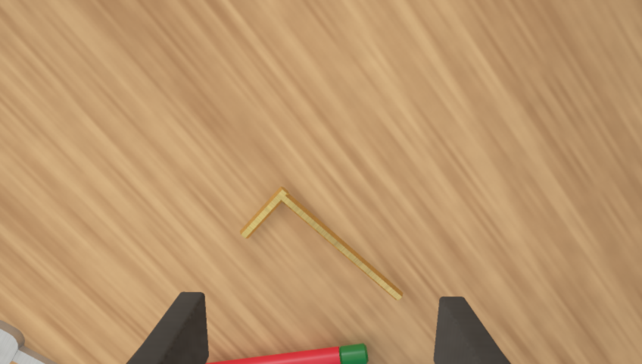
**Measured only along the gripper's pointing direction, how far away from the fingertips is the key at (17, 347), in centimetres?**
4.5 centimetres

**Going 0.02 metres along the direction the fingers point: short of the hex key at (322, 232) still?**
yes

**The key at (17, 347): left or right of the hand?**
left

